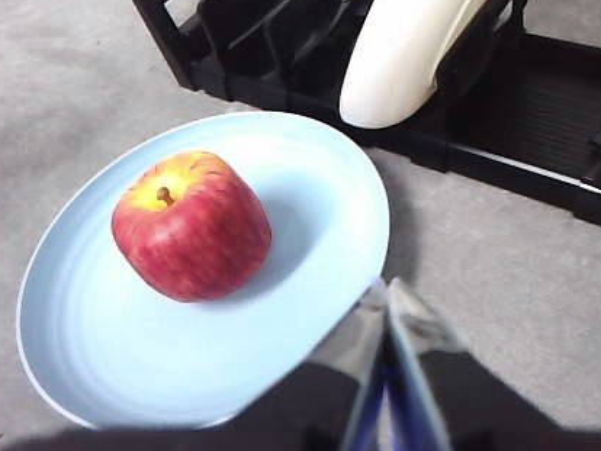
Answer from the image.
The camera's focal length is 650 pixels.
Give me the width of the apple, please. (in inches) A rough figure will do. Say it as you would aloud.
Three inches.

Depth-wise, the apple or the plate: which comes first?
The apple.

distance from the apple located at [192, 226] to the plate located at [318, 192]? (in inches) A rough figure will do. Say it as you would aloud.
Four inches.

